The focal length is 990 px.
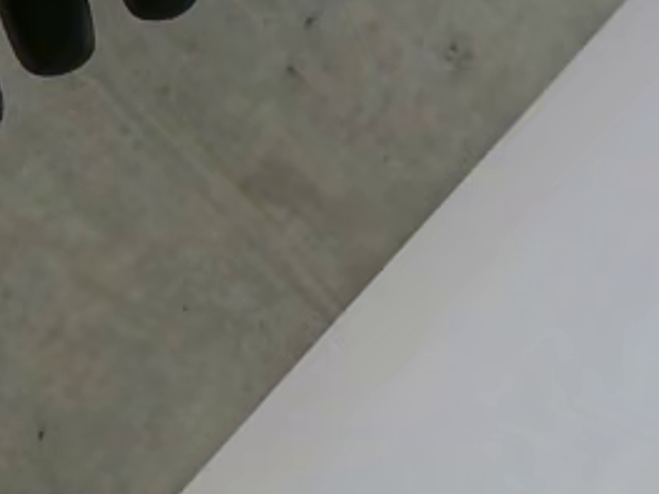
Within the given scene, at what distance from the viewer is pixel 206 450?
0.697 meters

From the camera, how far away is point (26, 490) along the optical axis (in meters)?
0.652

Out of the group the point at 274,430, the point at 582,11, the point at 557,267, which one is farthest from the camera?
the point at 582,11

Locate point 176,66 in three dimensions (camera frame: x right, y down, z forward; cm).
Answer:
(-10.6, -12.4, 70.2)

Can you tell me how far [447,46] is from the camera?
2.559 feet

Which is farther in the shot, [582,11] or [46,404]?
[582,11]

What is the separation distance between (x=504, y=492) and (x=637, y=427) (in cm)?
6.1

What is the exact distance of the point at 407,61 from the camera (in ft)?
2.516

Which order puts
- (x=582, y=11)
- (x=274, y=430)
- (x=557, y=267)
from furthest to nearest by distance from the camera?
(x=582, y=11) > (x=274, y=430) > (x=557, y=267)

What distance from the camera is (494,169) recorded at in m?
0.735

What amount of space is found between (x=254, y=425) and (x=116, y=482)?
104mm

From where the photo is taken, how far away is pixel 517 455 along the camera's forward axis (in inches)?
15.61

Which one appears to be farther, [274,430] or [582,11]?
[582,11]

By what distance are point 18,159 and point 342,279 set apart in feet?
0.796

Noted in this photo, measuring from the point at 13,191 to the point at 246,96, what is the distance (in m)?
0.176

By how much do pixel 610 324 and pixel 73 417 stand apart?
391mm

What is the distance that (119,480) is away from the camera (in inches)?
26.54

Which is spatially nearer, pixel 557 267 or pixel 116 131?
pixel 557 267

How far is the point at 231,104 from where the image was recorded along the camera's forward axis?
71.5 cm

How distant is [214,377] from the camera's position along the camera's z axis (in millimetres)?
702

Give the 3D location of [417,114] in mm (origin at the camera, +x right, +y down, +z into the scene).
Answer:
(67, -100, 768)

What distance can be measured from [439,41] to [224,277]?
9.83 inches

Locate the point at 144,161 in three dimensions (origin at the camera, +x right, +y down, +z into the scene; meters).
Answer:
(-0.128, -0.057, 0.691)
